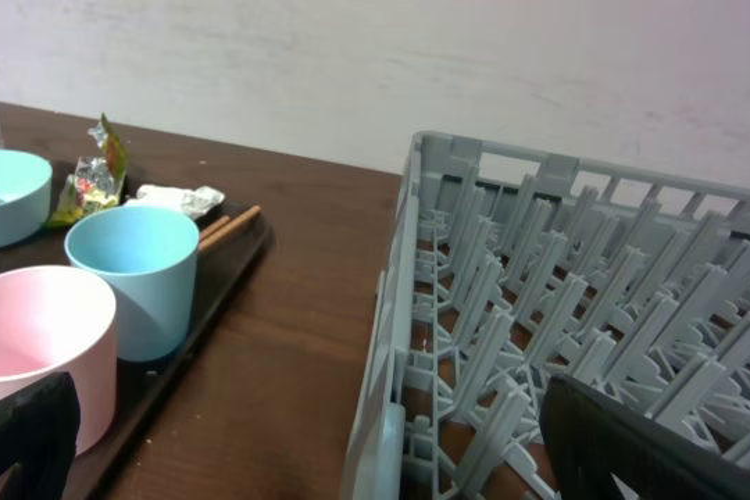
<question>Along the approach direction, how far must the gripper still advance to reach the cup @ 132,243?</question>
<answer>20.8 centimeters</answer>
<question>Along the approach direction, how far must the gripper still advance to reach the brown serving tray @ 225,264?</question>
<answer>28.2 centimeters</answer>
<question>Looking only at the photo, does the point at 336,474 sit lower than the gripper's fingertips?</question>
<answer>yes</answer>
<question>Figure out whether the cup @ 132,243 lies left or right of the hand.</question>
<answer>left</answer>
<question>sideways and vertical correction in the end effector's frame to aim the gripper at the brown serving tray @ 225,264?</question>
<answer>left by 8.0 centimeters / down by 10.7 centimeters</answer>
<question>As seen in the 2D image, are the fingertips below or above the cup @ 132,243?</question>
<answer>below</answer>
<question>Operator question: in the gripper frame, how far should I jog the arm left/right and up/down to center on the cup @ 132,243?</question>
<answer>left by 12.6 centimeters / down by 5.4 centimeters</answer>
